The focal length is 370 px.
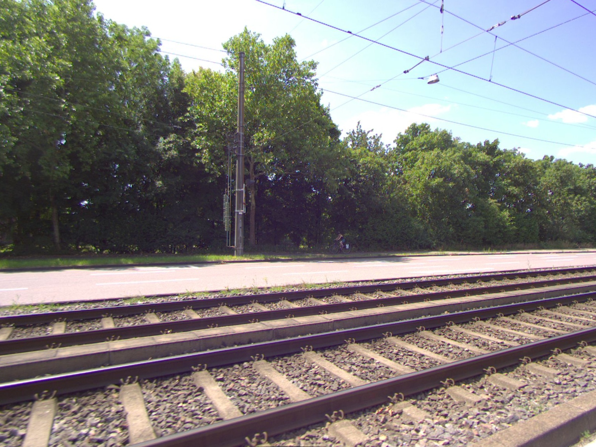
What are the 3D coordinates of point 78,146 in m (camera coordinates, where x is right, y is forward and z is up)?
(-12.03, 19.93, 4.03)

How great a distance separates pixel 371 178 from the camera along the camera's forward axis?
111 feet

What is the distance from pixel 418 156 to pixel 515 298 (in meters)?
31.7

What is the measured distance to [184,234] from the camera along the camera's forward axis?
2512 cm

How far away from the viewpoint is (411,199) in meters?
33.9

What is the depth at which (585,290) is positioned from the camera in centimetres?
849

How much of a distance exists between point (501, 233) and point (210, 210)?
27.9m

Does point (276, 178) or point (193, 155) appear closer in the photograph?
point (193, 155)

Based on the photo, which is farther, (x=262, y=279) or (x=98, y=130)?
(x=98, y=130)

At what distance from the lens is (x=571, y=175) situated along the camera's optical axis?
137 ft

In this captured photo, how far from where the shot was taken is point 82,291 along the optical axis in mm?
8169

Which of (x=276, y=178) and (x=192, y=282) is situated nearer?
(x=192, y=282)

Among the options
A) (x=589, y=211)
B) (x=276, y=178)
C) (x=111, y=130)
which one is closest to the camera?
(x=111, y=130)

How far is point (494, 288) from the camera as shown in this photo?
879cm

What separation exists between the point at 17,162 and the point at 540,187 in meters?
49.3

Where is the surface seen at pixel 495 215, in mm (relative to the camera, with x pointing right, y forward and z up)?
(19413, 36319, 735)

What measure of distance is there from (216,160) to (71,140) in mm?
8978

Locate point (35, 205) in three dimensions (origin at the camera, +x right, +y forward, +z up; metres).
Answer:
(-18.33, 25.41, 1.17)

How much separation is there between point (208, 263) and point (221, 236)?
10.6 metres

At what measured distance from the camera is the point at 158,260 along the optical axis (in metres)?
17.7

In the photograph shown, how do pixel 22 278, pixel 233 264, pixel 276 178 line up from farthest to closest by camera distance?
pixel 276 178 → pixel 233 264 → pixel 22 278

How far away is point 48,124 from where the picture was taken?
18429mm

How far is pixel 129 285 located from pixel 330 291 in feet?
16.4
